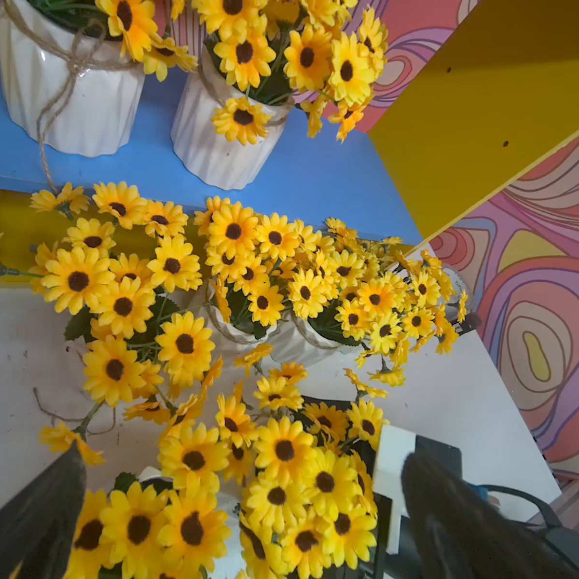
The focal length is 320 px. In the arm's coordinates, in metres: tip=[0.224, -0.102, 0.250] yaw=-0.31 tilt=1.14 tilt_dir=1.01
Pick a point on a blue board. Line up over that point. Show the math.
Blue board: pixel (322, 177)
Where the gripper would land: (158, 491)
Offset right in the image ~ 0.157 m
Offset up in the image ~ 0.312 m
Image right, in the arm's axes = (cos(yaw), sin(yaw)) = (cos(-0.31), sin(-0.31)) = (0.952, -0.305)
Image up, in the arm's axes = (-sin(yaw), cos(yaw)) = (0.305, 0.952)
Move = offset right * image right + offset up * image up = 0.157 * (0.952, -0.305) + 0.312 * (0.305, 0.952) = (0.245, 0.249) m
New position = tip + move = (0.224, -0.102) + (0.245, 0.249) = (0.469, 0.147) m
Distance to move = sqrt(0.245**2 + 0.249**2) = 0.349 m
Lined up before the move (within 0.02 m)? 0.349 >= 0.02, so no
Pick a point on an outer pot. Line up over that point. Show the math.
Outer pot: pixel (90, 131)
Where the gripper would land: (158, 491)
Offset right in the image ~ -0.082 m
Offset up in the image ~ 0.201 m
Image right, in the arm's axes = (cos(yaw), sin(yaw)) = (cos(-0.31), sin(-0.31)) = (0.952, -0.305)
Image up, in the arm's axes = (-sin(yaw), cos(yaw)) = (0.305, 0.952)
Move = offset right * image right + offset up * image up = -0.082 * (0.952, -0.305) + 0.201 * (0.305, 0.952) = (-0.017, 0.216) m
New position = tip + move = (0.224, -0.102) + (-0.017, 0.216) = (0.207, 0.114) m
Distance to move = sqrt((-0.017)**2 + 0.216**2) = 0.217 m
Lined up before the move (within 0.02 m)? 0.217 >= 0.02, so no
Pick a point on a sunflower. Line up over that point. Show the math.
Sunflower: pixel (247, 55)
Where the gripper would land: (158, 491)
Offset right in the image ~ -0.003 m
Offset up in the image ~ 0.213 m
Image right, in the arm's axes = (cos(yaw), sin(yaw)) = (cos(-0.31), sin(-0.31)) = (0.952, -0.305)
Image up, in the arm's axes = (-sin(yaw), cos(yaw)) = (0.305, 0.952)
Move = offset right * image right + offset up * image up = -0.003 * (0.952, -0.305) + 0.213 * (0.305, 0.952) = (0.062, 0.204) m
New position = tip + move = (0.224, -0.102) + (0.062, 0.204) = (0.286, 0.102) m
Distance to move = sqrt(0.062**2 + 0.204**2) = 0.213 m
Lined up before the move (within 0.02 m)? 0.213 >= 0.02, so no
